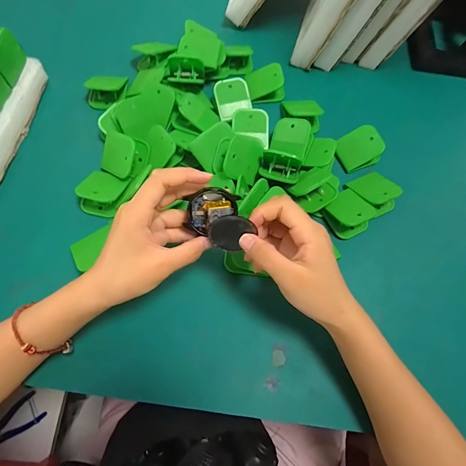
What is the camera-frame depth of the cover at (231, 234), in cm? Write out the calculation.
Opposite edges: (207, 233), (257, 233)
True span across the view ≈ 4.3 cm
Span in pixels = 257 - 207 = 50 px
Focal length ≈ 310 px
Depth = focal length · true span / span in pixels = 310 · 4.3 / 50 = 26.7 cm
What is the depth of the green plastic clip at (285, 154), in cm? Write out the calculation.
Opposite edges: (296, 118), (275, 181)
True span across the view ≈ 8.0 cm
Span in pixels = √((296 - 275)² + (181 - 118)²) = 66 px
Depth = focal length · true span / span in pixels = 310 · 8.0 / 66 = 37.6 cm
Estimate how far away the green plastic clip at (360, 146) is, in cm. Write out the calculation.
Opposite edges: (338, 161), (381, 136)
True span across the view ≈ 6.5 cm
Span in pixels = √((381 - 338)² + (161 - 136)²) = 50 px
Depth = focal length · true span / span in pixels = 310 · 6.5 / 50 = 40.3 cm
